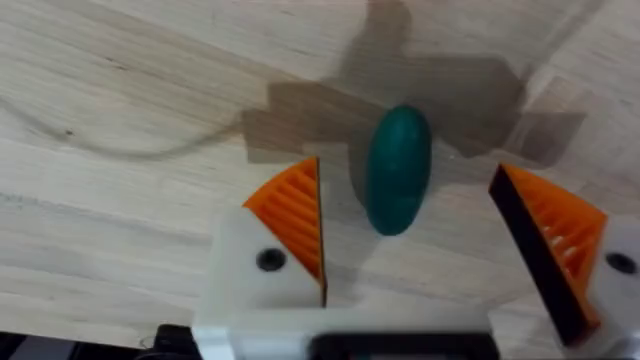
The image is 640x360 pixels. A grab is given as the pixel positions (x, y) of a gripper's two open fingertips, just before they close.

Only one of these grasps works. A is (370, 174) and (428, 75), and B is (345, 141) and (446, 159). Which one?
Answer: B

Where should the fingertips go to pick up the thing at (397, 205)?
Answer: [[343, 164], [441, 169]]

